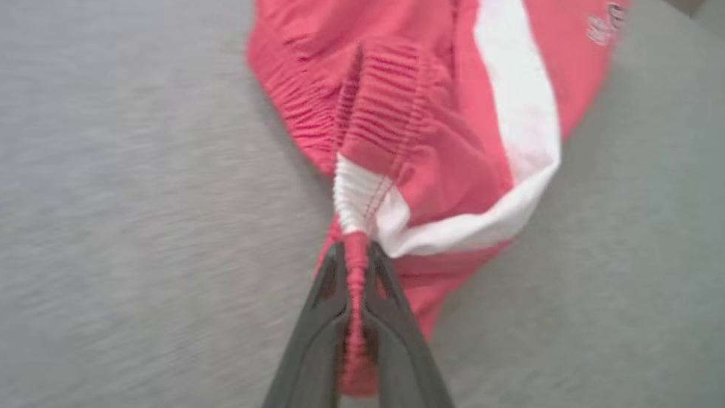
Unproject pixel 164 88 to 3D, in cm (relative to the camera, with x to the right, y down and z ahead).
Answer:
(-8.7, -5.1, 15.9)

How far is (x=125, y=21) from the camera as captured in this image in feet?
0.606

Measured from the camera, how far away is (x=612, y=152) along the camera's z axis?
0.660ft

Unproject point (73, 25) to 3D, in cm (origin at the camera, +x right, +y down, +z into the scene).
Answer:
(-14.4, -8.9, 17.6)

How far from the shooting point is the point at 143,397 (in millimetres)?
94

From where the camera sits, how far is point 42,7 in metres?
0.183

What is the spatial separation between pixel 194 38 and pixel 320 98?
8.9cm

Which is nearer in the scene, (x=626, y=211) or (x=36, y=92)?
(x=36, y=92)

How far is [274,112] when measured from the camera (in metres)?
0.162

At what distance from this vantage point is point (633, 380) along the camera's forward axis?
0.136 metres

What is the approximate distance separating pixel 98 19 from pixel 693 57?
1.463 ft

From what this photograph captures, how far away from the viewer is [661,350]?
147 mm

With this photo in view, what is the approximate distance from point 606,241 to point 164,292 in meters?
0.182

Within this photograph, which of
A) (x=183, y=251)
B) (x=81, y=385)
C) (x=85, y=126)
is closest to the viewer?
(x=81, y=385)

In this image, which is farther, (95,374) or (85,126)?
(85,126)

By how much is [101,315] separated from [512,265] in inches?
5.67

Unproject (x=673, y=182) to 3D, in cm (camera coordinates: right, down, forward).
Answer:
(17.4, -1.2, 20.2)

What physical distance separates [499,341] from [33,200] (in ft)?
0.552

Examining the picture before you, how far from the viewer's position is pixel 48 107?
0.141m

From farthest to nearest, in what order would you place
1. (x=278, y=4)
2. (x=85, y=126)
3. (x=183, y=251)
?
(x=278, y=4)
(x=85, y=126)
(x=183, y=251)

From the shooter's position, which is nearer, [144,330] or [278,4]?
[144,330]

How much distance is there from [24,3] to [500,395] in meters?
0.290

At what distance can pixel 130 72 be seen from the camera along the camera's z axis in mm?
161
